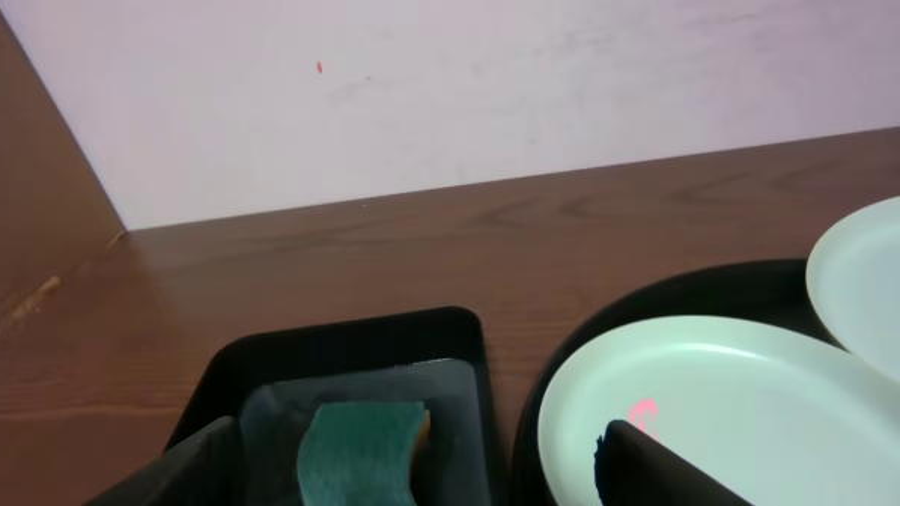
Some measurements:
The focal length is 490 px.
Q1. How much farther forward along the tool axis is the green sponge than the fingertips?
1: 6.9 cm
2: 3.7 cm
3: 12.9 cm
A1. 3

Q2. In order to align with the green sponge, should the arm translate left or right?
1: left
2: right
A2. 1

Q3. Which direction and how far sideways to align the fingertips with the small tray @ x=754, y=291?
1: right 23.1 cm
2: left 23.1 cm
A3. 1

